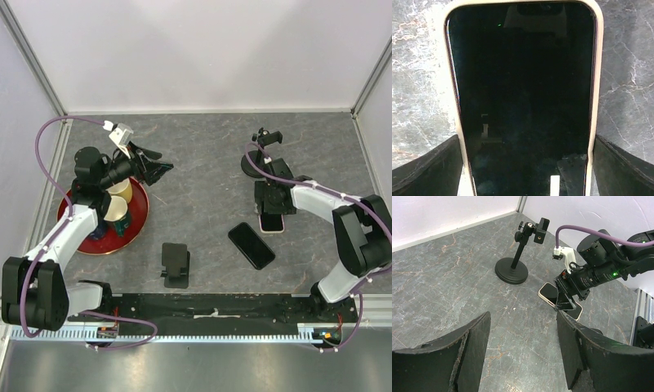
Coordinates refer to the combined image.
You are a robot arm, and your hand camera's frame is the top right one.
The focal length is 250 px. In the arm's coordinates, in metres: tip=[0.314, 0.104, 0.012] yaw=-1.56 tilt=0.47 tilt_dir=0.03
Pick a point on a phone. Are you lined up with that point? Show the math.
Phone: pixel (523, 99)
Going straight down, the gripper lands at: (528, 140)
Error right in the picture ≈ -0.003 m
Error up in the picture ≈ 0.029 m
Picture right, in the arm's axes = (cos(yaw), sin(yaw)) = (cos(-1.56), sin(-1.56)) = (0.011, -1.000)
Picture up, in the arm's axes = (-sin(yaw), cos(yaw)) = (1.000, 0.011)
Move = error right × picture right + error up × picture up = -0.003 × (0.011, -1.000) + 0.029 × (1.000, 0.011) = (0.029, 0.003) m
Target = tip + move = (0.314, 0.104) + (0.029, 0.003) = (0.343, 0.107) m
Distance to move = √(0.029² + 0.003²) = 0.029 m
Lined up (within 0.02 m)? 0.029 ≥ 0.02, so no
